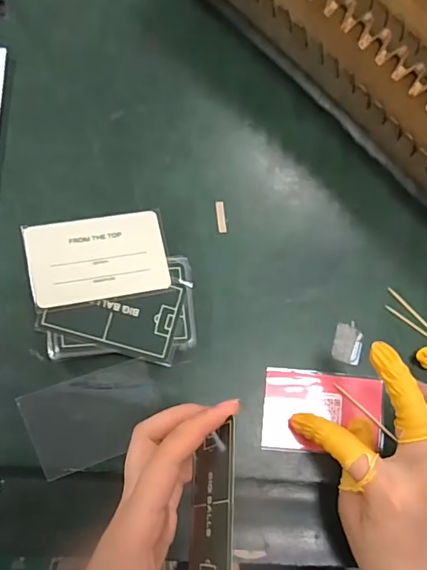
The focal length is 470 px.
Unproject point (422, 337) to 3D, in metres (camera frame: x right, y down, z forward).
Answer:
(0.155, 0.042, 0.342)

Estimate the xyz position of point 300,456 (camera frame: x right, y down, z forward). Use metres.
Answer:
(0.062, 0.124, 0.313)

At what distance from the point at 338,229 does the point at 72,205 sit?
0.189m

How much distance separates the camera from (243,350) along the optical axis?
32.9 centimetres

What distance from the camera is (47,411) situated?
29.8 centimetres

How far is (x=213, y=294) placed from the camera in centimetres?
33.8

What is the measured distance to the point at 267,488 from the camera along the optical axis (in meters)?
0.312

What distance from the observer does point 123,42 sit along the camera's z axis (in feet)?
1.260

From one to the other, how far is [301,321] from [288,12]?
0.197m

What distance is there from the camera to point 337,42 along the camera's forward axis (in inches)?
13.34

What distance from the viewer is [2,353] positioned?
0.311 meters

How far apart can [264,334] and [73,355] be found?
13.0 centimetres

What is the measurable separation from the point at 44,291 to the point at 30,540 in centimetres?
16.7

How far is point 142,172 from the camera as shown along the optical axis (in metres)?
0.357

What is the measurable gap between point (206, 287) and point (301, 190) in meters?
0.102

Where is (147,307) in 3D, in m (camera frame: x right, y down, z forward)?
(-0.042, 0.019, 0.313)

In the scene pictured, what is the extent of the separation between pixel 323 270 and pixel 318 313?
0.104 ft

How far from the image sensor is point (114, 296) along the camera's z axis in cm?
31.3
